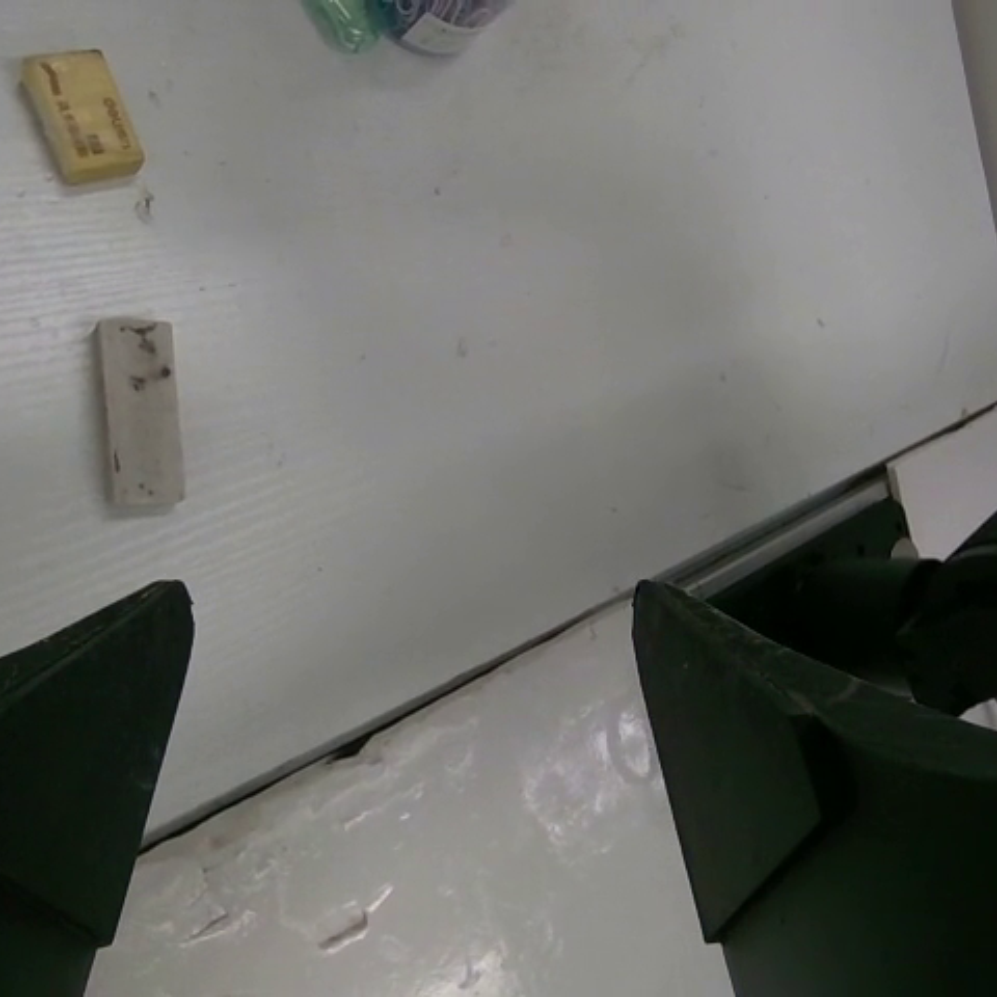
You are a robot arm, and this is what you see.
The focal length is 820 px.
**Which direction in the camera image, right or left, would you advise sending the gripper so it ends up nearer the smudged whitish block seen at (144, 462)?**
left

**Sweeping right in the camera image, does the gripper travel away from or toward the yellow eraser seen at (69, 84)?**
away from

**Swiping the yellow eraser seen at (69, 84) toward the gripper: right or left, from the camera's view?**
right

